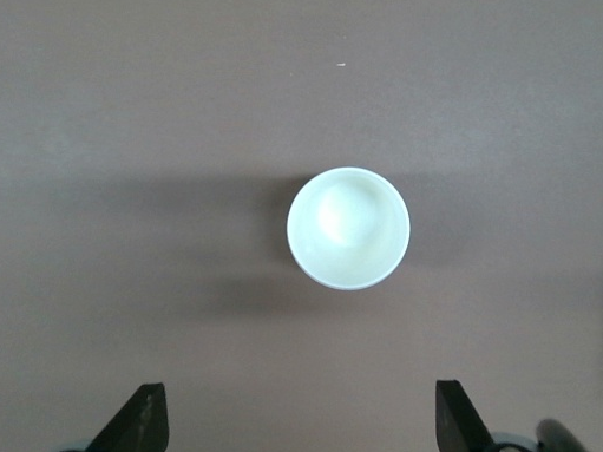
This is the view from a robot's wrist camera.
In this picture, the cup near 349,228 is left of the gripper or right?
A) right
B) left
A
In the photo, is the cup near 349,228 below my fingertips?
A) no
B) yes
A
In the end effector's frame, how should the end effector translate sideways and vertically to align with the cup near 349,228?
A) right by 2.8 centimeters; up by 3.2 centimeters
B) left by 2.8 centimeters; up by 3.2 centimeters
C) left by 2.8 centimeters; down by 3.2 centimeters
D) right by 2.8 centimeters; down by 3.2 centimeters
A
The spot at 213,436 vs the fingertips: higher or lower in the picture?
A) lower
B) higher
A
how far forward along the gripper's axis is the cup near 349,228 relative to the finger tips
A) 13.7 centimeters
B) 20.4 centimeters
B
